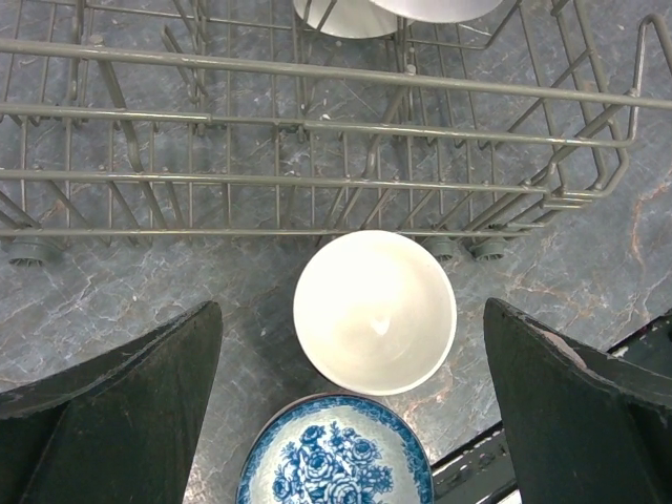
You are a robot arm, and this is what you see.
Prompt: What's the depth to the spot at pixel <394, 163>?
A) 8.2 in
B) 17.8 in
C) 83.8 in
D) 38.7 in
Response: B) 17.8 in

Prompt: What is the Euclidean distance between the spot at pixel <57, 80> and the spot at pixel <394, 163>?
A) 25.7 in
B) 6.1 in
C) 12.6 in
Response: C) 12.6 in

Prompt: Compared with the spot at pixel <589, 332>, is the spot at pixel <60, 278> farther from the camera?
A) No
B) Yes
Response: A) No

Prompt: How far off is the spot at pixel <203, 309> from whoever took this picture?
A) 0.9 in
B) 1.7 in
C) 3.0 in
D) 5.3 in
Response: D) 5.3 in

